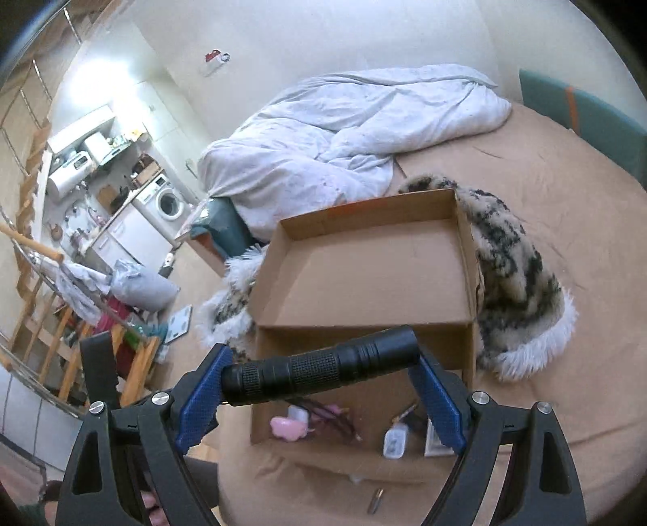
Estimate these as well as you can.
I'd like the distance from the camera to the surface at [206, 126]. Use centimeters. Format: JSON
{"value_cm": 145.2}

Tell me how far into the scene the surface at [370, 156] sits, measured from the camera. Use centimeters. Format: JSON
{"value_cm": 81.2}

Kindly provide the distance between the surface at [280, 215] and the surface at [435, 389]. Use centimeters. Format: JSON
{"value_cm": 55.0}

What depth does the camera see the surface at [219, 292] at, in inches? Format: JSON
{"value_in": 21.3}

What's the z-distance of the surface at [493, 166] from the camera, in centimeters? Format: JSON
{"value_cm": 58.9}

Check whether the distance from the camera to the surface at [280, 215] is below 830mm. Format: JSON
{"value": true}

